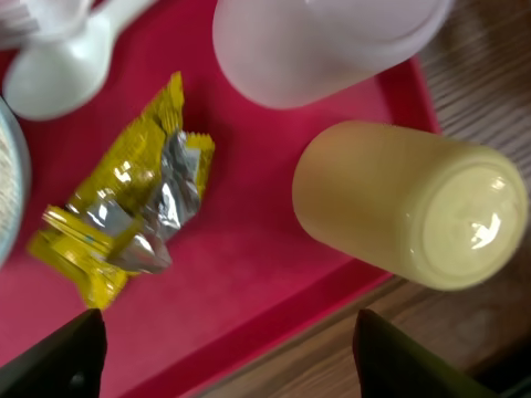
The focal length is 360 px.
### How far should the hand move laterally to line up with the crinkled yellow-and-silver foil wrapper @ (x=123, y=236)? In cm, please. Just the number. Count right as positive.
-4.3

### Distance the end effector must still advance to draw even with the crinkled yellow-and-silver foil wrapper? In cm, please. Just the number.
5.1

